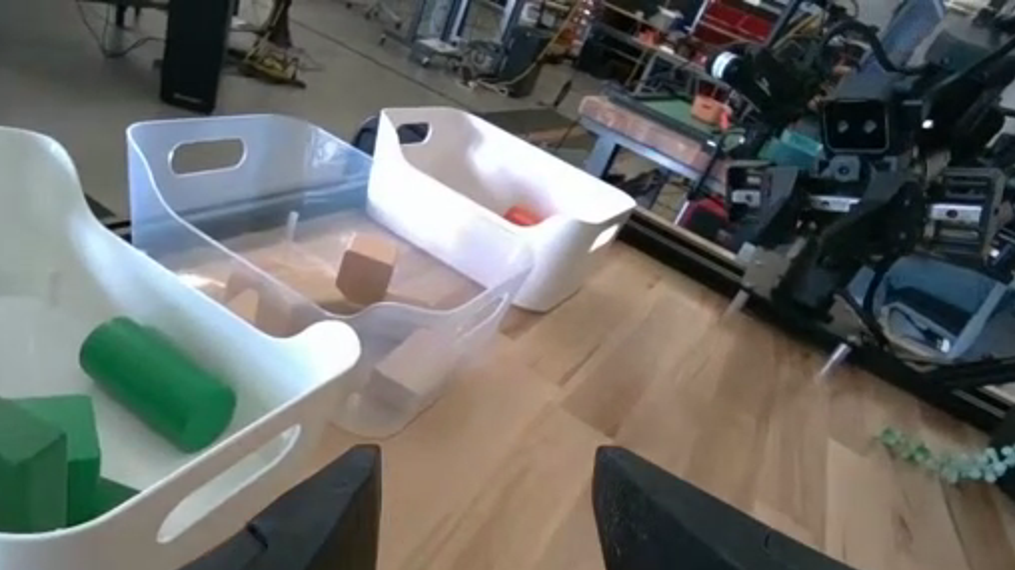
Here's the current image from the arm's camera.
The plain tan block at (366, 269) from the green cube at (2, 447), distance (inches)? ~9.2 in
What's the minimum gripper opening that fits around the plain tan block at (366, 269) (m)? ~0.029 m
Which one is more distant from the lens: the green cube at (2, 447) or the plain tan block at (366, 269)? the plain tan block
